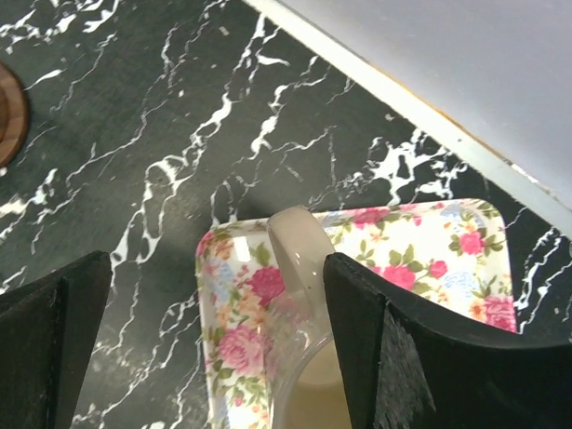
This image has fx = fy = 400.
Operator: If an object at the centre and the flowery tray seen at (431, 245) were listed from right to left, would the flowery tray seen at (431, 245) be listed before or after the centre object?
A. before
B. after
Robot: A.
Operator: Were the flowery tray seen at (431, 245) exchanged with an item placed at the very middle of the picture, in which direction, left or right, would the item be carried?
A. left
B. right
Robot: B.
